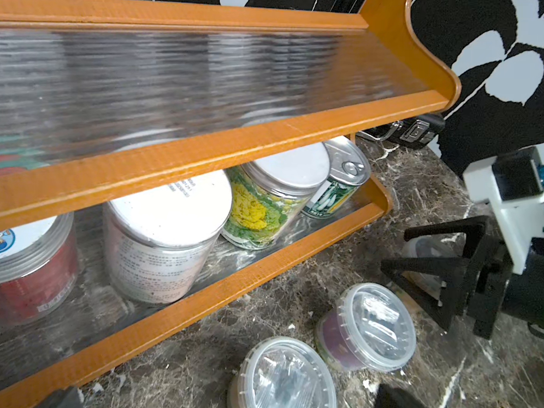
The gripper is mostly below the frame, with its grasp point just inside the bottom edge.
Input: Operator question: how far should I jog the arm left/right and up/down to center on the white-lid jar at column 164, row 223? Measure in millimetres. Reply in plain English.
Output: 38 mm left and 8 mm up, roughly.
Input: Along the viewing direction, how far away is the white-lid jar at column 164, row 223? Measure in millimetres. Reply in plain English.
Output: That's 182 mm.
